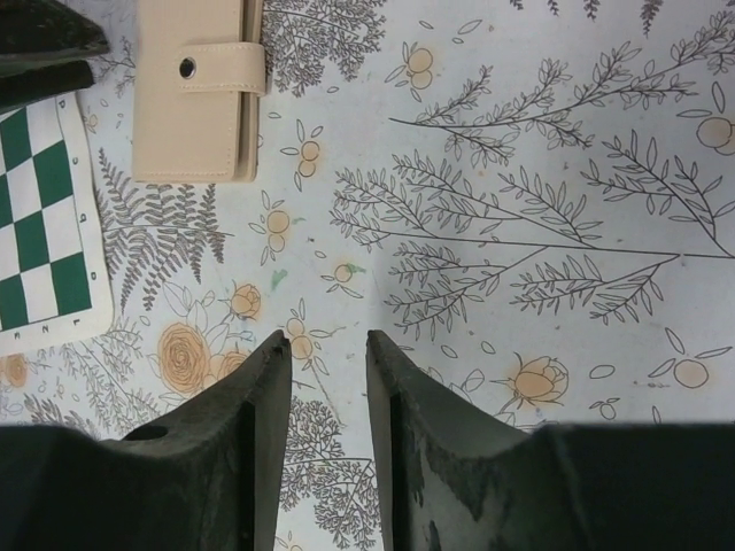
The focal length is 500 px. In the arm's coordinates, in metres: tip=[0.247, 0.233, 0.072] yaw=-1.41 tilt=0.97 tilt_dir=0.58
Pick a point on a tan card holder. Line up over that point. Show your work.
Tan card holder: pixel (202, 54)
Where the gripper would land: (411, 321)
Error right in the image ~ -0.092 m
Error up in the image ~ 0.122 m
Image right, in the arm's axes = (cos(yaw), sin(yaw)) = (cos(-1.41), sin(-1.41)) = (0.160, -0.987)
Image up, in the arm's axes = (-sin(yaw), cos(yaw)) = (0.987, 0.160)
Move = error right * image right + error up * image up = -0.092 * (0.160, -0.987) + 0.122 * (0.987, 0.160) = (0.106, 0.110) m
New position = tip + move = (0.247, 0.233) + (0.106, 0.110) = (0.353, 0.343) m
Length of the move = sqrt(0.106**2 + 0.110**2) = 0.153 m
Already lined up (within 0.02 m)? 0.153 >= 0.02, so no
